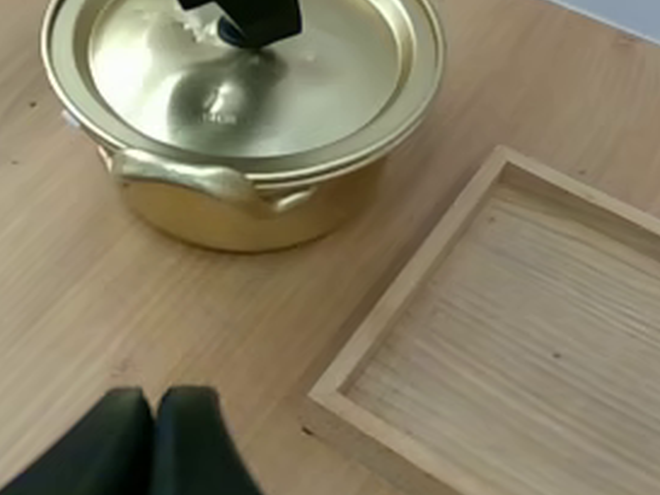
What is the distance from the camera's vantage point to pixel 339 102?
1.241 ft

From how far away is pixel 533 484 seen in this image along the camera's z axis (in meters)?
0.352

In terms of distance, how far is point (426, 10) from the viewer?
16.26 inches

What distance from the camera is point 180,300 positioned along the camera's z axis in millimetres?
398

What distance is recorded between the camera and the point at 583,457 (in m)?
0.360

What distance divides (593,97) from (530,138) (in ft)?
0.165

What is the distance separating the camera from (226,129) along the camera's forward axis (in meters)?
0.362

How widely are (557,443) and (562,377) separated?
0.029 m

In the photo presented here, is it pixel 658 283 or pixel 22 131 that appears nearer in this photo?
pixel 658 283

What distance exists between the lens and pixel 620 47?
20.64 inches

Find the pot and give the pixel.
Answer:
(211,201)

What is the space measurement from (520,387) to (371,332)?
63mm

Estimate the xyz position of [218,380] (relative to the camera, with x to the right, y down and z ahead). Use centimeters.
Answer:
(-4.5, 5.3, 37.7)

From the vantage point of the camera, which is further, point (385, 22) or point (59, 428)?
point (385, 22)

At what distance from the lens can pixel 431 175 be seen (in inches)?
17.89

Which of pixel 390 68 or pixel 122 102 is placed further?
pixel 390 68

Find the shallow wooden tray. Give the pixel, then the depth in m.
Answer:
(646, 406), 0.375 m

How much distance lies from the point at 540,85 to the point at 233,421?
0.252 metres

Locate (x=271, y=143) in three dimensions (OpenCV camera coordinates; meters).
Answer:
(-0.023, -0.041, 0.361)
